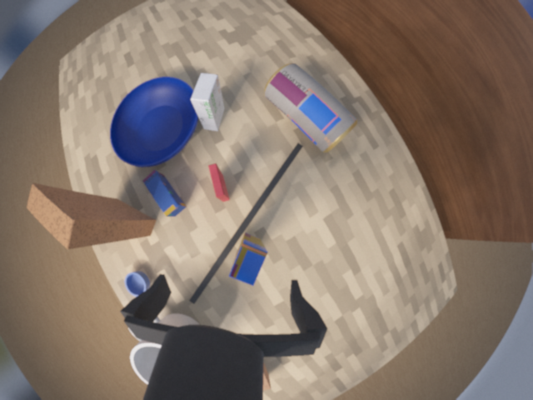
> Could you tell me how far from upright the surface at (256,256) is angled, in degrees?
90 degrees
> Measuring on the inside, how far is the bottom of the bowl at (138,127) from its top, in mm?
34 millimetres
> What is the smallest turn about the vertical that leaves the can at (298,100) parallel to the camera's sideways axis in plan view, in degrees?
46 degrees
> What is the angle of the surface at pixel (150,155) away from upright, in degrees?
60 degrees
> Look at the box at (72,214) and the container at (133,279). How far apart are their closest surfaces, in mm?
55 millimetres
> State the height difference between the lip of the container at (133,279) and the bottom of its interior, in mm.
14 millimetres
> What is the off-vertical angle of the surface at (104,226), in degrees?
0 degrees
